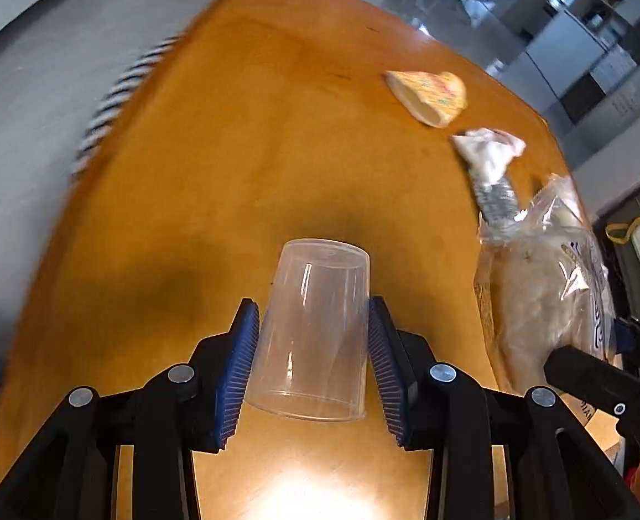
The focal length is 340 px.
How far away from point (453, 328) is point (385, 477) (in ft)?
0.433

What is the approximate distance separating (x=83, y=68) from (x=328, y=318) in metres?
1.055

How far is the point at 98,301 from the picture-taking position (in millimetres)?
165

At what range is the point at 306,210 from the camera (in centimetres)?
24.9

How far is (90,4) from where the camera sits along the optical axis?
0.774 meters

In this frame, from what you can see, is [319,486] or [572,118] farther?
[572,118]

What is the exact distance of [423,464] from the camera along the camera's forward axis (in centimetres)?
20.5

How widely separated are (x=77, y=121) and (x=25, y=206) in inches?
10.16

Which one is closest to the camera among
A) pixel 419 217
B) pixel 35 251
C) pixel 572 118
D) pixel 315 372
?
pixel 315 372

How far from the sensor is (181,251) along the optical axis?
19.8 cm

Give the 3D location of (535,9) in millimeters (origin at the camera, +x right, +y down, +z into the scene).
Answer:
(2959, -3296, 2951)

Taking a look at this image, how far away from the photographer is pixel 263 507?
15.7cm

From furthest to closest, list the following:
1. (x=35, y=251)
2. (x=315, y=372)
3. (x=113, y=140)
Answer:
(x=35, y=251), (x=113, y=140), (x=315, y=372)

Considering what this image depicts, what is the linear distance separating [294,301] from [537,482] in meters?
0.083

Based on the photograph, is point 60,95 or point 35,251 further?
point 60,95

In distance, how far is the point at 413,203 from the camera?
302 mm

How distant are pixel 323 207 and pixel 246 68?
16.5 centimetres

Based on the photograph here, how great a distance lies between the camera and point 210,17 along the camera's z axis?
30.4 cm

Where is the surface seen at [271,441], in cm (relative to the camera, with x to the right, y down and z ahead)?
(-2.7, 10.5, 17.6)

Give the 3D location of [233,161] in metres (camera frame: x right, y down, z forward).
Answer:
(-0.064, -0.072, 0.239)

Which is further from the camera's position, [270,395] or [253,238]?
[253,238]

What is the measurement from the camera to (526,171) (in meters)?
0.458
